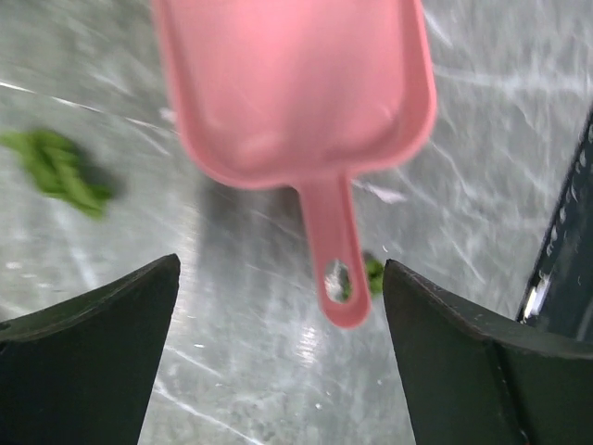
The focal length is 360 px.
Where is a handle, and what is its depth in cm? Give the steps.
Pixel: (326, 197)
Edge pixels: (321, 179), (352, 327)
Span in pixels = sqrt((352 - 321)^2 + (327 - 179)^2) = 151 px
True span ≈ 8.1 cm
Distance from the camera = focal length * true span / span in pixels = 360 * 8.1 / 151 = 19.3 cm
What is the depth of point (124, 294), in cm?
10.4
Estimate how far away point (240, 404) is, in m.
0.238
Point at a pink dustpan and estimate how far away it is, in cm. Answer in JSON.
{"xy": [306, 95], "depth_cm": 21.4}
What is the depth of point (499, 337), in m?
0.073
